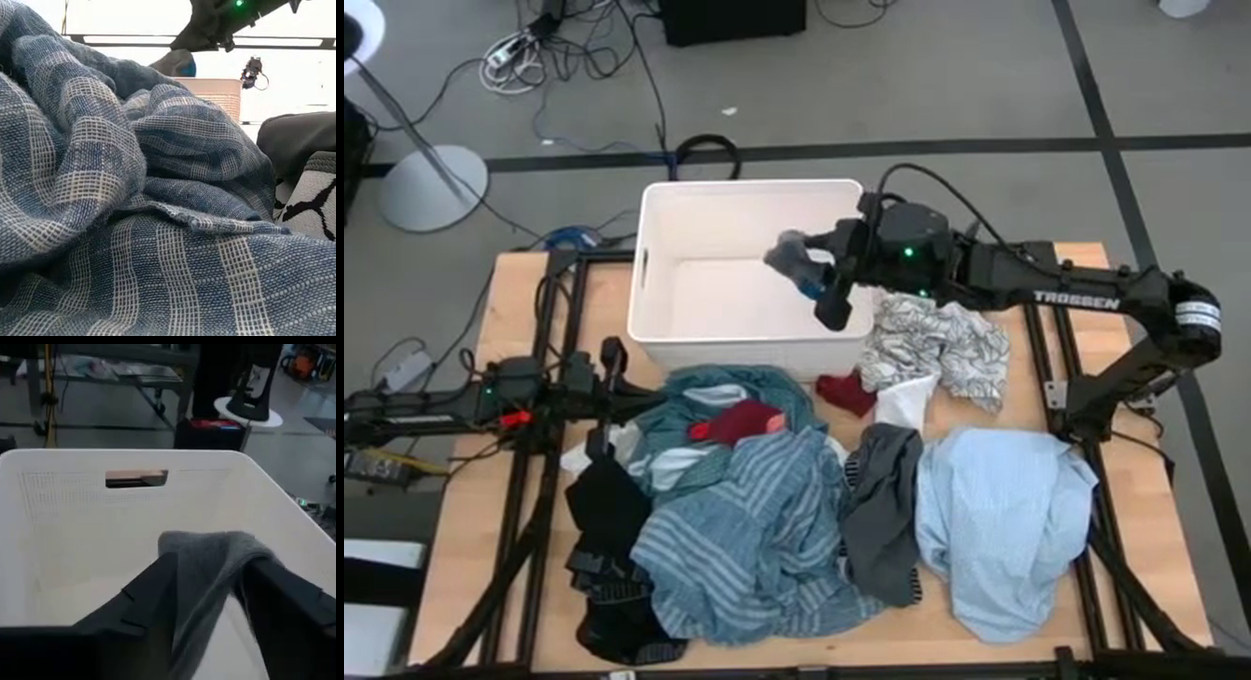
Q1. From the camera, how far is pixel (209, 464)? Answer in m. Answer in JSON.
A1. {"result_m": 0.409}

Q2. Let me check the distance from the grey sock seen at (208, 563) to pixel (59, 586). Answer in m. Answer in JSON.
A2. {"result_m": 0.374}

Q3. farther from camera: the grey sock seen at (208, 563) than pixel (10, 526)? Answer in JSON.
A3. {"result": false}

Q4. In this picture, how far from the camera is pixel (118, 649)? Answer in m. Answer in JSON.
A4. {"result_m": 0.043}

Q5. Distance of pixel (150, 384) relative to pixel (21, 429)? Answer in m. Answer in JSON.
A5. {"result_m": 1.026}

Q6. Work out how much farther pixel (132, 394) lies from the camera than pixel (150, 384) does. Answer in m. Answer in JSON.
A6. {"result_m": 1.020}

